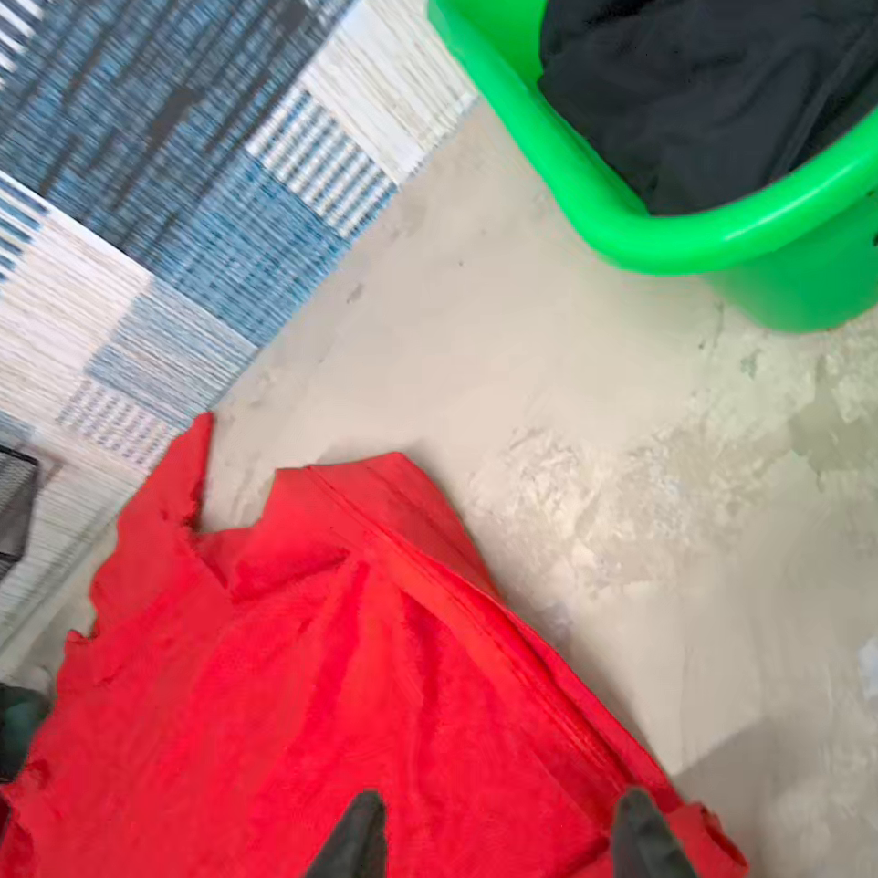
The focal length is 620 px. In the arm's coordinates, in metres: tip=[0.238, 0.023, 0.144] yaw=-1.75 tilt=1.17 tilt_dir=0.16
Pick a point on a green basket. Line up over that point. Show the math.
Green basket: at (818, 221)
Going straight down, the gripper lands at: (770, 875)
Gap right in the picture ~ 0.072 m
Gap up in the picture ~ 0.125 m
Picture right, in the arm's axes = (cos(yaw), sin(yaw)) = (cos(-1.75), sin(-1.75)) = (-0.178, -0.984)
Picture up, in the arm's axes = (-sin(yaw), cos(yaw)) = (0.984, -0.178)
Move = gap right * picture right + gap up * picture up = 0.072 * (-0.178, -0.984) + 0.125 * (0.984, -0.178) = (0.110, -0.093) m
New position = tip + move = (0.238, 0.023) + (0.110, -0.093) = (0.348, -0.070) m
Length of the move = sqrt(0.110**2 + (-0.093)**2) = 0.144 m
Lined up before moving (within 0.02 m)? 0.144 >= 0.02, so no
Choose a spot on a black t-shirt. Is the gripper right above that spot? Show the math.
Black t-shirt: at (725, 49)
Going straight down, the gripper lands at: (770, 875)
Gap right in the picture ~ 0.068 m (measured in the arm's xy plane; from this camera angle, the point appears left of the landing spot)
Gap up in the picture ~ 0.256 m
Picture right, in the arm's axes = (cos(yaw), sin(yaw)) = (cos(-1.75), sin(-1.75)) = (-0.178, -0.984)
Picture up, in the arm's axes = (-sin(yaw), cos(yaw)) = (0.984, -0.178)
Move = gap right * picture right + gap up * picture up = 0.068 * (-0.178, -0.984) + 0.256 * (0.984, -0.178) = (0.240, -0.112) m
New position = tip + move = (0.238, 0.023) + (0.240, -0.112) = (0.478, -0.089) m
Length of the move = sqrt(0.240**2 + (-0.112)**2) = 0.265 m
Lined up (within 0.02 m)? 0.265 >= 0.02, so no
